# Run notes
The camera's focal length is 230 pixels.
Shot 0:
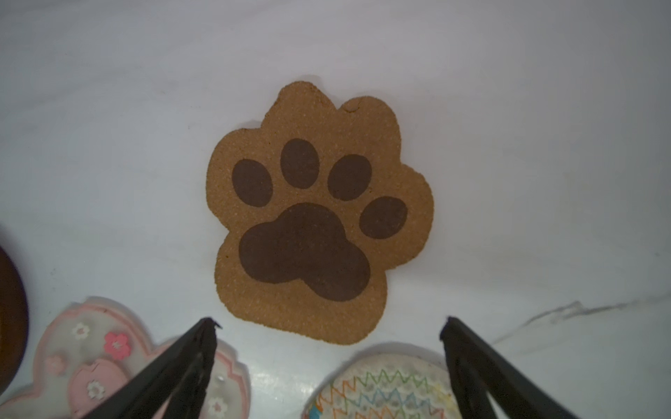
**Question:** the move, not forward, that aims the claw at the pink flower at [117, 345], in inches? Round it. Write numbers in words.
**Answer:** left four inches, then down two inches

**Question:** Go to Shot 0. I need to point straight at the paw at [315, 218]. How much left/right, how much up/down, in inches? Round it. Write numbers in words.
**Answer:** left zero inches, then up one inch

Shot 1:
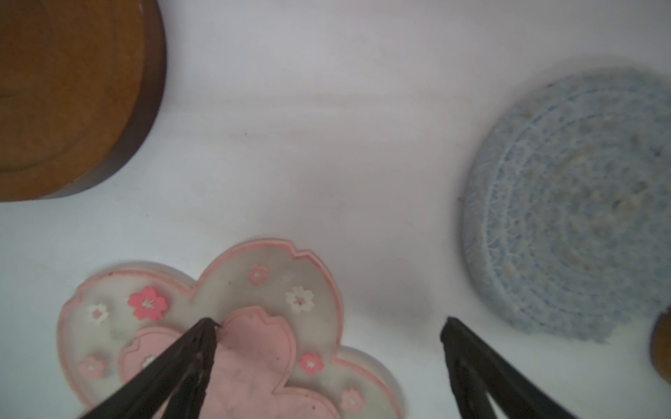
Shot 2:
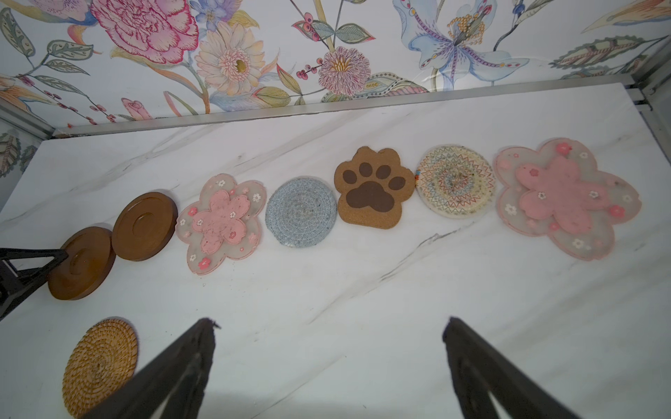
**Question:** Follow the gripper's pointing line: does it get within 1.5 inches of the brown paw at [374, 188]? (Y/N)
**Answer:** N

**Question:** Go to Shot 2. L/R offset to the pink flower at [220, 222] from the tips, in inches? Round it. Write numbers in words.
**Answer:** left six inches

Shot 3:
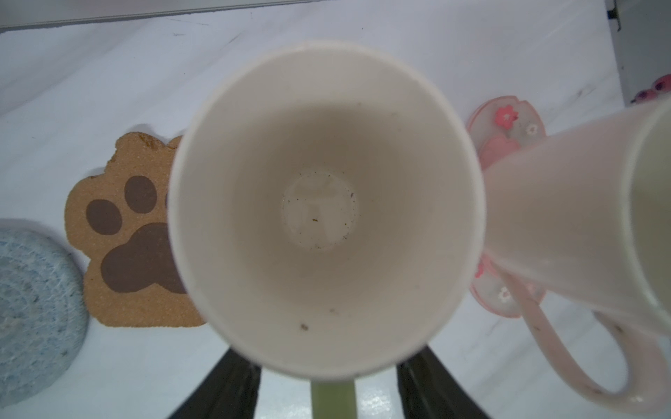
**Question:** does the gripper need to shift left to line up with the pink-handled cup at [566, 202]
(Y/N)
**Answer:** N

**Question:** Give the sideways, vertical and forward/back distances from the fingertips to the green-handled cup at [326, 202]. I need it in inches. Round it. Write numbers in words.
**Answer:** right zero inches, then up zero inches, then forward three inches

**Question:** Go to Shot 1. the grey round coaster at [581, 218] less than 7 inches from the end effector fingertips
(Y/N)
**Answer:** Y

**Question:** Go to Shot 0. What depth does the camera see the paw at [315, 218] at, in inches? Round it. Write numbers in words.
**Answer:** five inches

